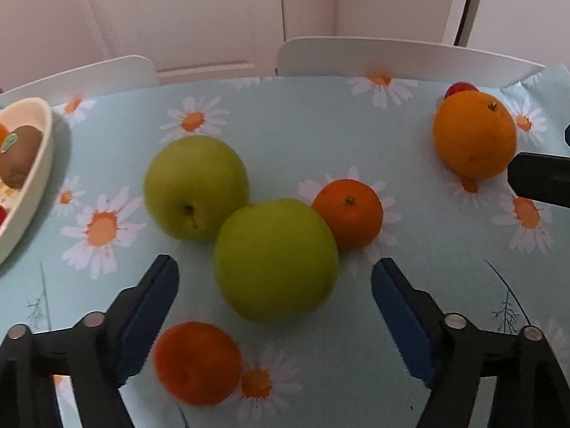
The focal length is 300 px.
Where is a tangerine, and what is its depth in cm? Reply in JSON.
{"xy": [347, 212], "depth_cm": 13.1}
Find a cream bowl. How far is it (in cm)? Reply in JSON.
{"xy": [33, 195], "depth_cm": 15.7}
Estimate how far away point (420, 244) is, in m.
0.15
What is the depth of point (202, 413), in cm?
10.6
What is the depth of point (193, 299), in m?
0.14
